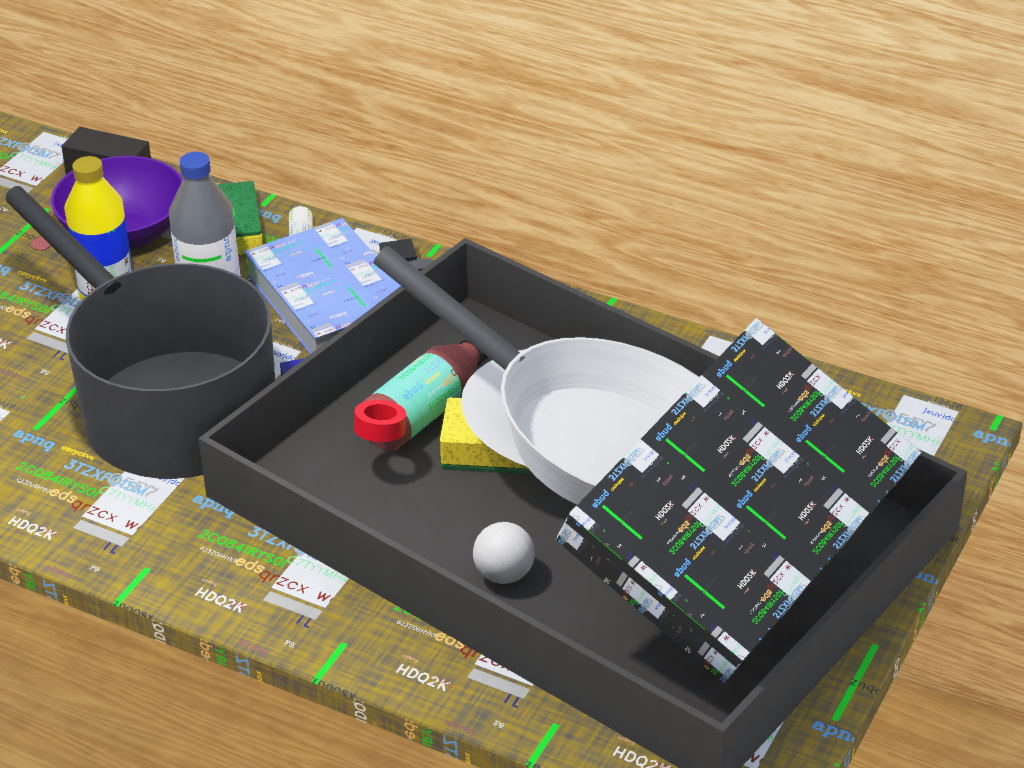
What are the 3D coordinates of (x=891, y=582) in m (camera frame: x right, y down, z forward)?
(0.343, 0.180, 2.096)

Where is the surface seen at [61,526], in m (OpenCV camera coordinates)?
(-0.430, 0.136, 2.212)

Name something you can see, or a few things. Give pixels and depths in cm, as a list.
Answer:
- pot (158, 350): 239.6 cm
- bottle (97, 220): 239.2 cm

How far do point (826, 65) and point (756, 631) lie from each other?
878mm

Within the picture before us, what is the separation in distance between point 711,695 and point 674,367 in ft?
1.166

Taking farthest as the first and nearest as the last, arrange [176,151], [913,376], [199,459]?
[176,151] > [913,376] > [199,459]

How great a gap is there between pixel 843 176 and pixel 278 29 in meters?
0.770

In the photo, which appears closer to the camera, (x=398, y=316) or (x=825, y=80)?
(x=398, y=316)

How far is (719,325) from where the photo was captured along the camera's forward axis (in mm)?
2910

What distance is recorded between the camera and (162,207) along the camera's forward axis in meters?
2.586

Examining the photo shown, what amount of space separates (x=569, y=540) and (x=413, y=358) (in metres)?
0.455

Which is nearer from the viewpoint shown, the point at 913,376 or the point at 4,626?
the point at 913,376

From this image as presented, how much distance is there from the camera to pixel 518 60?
9.219 ft

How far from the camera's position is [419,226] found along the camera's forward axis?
10.030 feet

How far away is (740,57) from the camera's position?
2.652 meters

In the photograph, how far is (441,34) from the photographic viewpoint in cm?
284.3

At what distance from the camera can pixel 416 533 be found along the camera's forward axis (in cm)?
219.4

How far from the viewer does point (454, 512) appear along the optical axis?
221.6 centimetres
